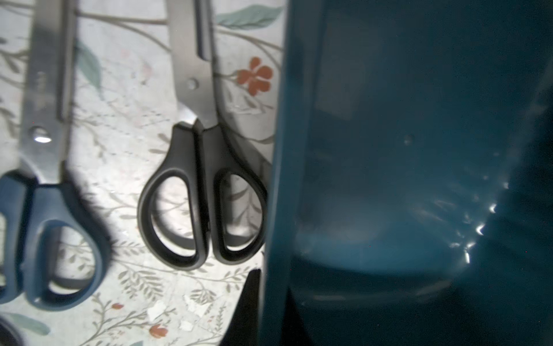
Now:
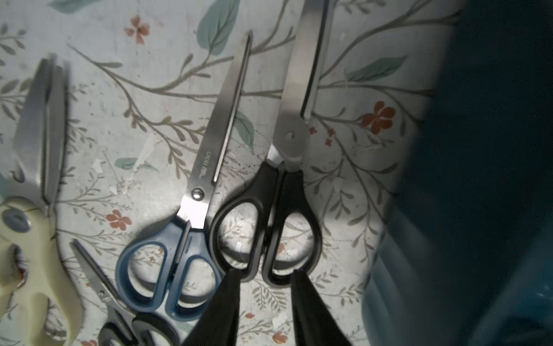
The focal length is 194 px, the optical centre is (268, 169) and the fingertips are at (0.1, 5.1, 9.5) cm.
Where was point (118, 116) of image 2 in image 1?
out of view
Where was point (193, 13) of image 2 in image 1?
out of view
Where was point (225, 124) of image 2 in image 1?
[59, 50]
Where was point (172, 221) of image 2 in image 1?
[9, 175]
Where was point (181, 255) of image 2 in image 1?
[31, 222]
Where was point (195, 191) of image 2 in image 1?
[34, 130]
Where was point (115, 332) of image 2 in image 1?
out of view
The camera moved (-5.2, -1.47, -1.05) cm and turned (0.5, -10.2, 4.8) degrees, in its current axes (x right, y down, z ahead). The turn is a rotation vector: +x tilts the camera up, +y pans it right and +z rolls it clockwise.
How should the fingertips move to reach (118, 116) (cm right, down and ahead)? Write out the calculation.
In image 1: out of view, so can't triangulate
Estimated depth ~ 10.6 cm
Right of the camera ~ -8.2 cm
Down from the camera ~ -2.7 cm
Offset = (right, down, depth) - fingertips = (-8.2, -2.7, 10.6) - (0.1, 5.1, 9.5) = (-8.3, -7.8, 1.1) cm
Between the fingers? no
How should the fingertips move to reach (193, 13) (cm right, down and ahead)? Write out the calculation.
In image 1: out of view, so can't triangulate
Estimated depth ~ 9.1 cm
Right of the camera ~ -3.5 cm
Down from the camera ~ -6.8 cm
Offset = (right, down, depth) - fingertips = (-3.5, -6.8, 9.1) - (0.1, 5.1, 9.5) = (-3.6, -11.9, -0.4) cm
Between the fingers? no
